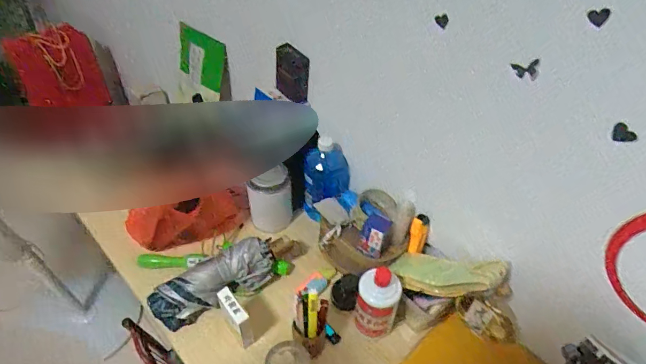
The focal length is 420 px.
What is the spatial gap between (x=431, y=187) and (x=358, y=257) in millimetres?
217

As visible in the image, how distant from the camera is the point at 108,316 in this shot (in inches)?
47.20

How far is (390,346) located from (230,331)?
13.01 inches

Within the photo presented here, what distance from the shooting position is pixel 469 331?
818mm

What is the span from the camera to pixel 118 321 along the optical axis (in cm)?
120.7

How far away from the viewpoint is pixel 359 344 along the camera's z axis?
87.5 centimetres

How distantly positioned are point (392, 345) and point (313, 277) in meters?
0.215

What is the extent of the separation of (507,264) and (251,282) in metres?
0.508

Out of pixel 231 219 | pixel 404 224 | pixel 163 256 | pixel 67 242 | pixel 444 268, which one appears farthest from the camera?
pixel 67 242

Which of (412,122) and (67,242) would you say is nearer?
(412,122)

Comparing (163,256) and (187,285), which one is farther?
(163,256)

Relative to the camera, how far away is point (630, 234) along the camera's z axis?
0.574 metres

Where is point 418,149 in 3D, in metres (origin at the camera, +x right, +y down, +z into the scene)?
(0.207, -0.071, 0.910)

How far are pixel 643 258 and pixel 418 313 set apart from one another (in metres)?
0.390

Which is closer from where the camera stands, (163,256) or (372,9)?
(372,9)

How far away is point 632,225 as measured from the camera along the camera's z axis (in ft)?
1.862

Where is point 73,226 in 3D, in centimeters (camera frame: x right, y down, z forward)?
(-68.1, 12.2, 115.4)

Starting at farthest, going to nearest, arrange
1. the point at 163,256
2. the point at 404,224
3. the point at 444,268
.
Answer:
the point at 163,256
the point at 404,224
the point at 444,268

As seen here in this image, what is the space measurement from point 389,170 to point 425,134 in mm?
115

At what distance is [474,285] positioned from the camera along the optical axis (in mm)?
726

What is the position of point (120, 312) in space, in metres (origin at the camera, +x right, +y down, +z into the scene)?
(-0.580, 0.372, 1.207)

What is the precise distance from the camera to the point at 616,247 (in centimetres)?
59.5

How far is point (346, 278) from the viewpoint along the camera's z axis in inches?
36.32
